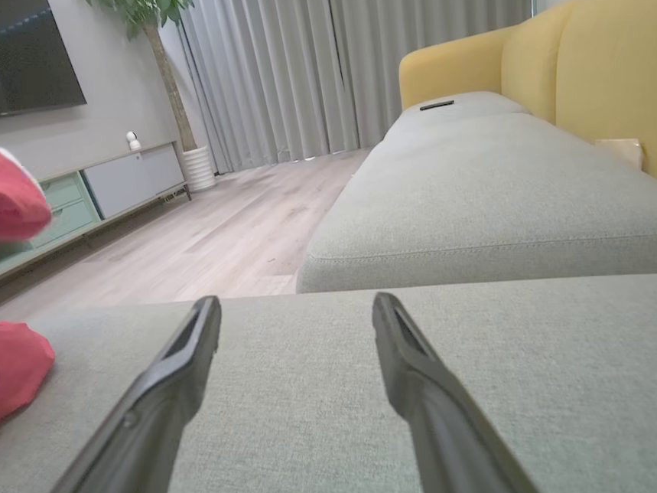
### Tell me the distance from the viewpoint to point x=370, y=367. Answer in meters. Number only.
0.257

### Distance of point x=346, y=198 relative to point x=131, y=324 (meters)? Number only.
0.507

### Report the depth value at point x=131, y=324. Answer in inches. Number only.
15.9

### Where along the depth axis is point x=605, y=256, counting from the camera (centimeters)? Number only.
47.9

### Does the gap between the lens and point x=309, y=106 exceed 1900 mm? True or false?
true

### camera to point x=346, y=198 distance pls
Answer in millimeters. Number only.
797

